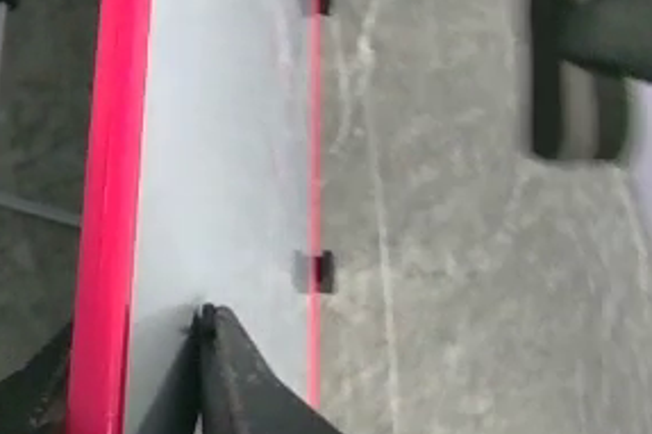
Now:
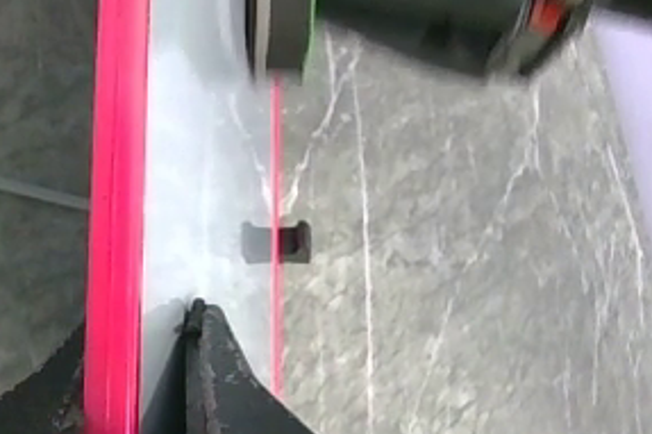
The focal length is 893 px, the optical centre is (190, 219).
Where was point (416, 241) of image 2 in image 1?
[432, 252]
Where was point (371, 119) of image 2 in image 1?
[383, 132]
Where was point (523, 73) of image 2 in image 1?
moved
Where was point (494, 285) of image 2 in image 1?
[507, 291]
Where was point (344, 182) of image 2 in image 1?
[361, 197]
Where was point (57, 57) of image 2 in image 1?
[83, 88]
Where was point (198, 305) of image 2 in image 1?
moved
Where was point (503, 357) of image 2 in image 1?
[518, 363]
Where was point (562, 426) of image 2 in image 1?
[577, 427]
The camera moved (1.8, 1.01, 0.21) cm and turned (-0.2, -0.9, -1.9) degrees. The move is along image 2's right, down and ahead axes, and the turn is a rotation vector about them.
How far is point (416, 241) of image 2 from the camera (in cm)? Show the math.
Same point in image 1: (432, 252)
Lens distortion: small
With the camera's turn undone = (432, 252) rotated by (0.2, 0.9, 1.9) degrees = (446, 257)
Parallax in x = 446 - 416 = 30 px
Pixels from centre = 446 - 190 = 256 px
Depth = (focal length · move right - pixels from centre · move ahead) / parallax = (893 · 1.8 - 256 · 0.21) / 30 = (1607.4 - 53.76) / 30 = 1553.64 / 30 = 51.8 cm
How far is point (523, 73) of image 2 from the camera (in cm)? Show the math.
Same point in image 1: it moved, so can't triangulate
Depth ≈ 28.5 cm
